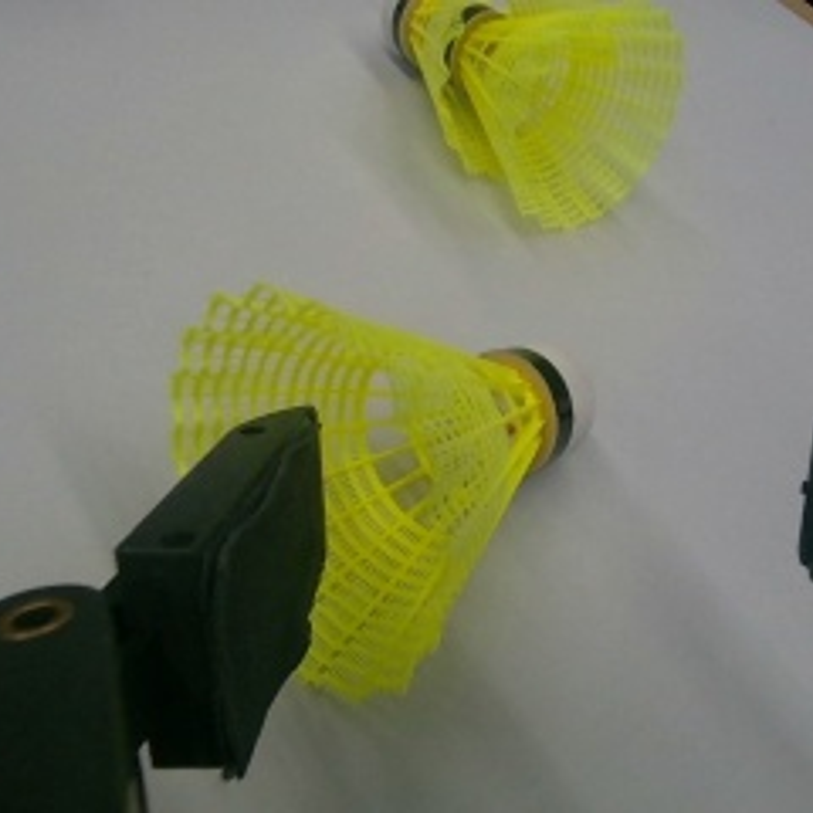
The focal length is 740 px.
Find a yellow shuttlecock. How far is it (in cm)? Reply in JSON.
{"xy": [553, 127], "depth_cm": 23.6}
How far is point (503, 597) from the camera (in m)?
0.145
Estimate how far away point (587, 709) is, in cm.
13.7
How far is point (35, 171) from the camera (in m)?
0.179
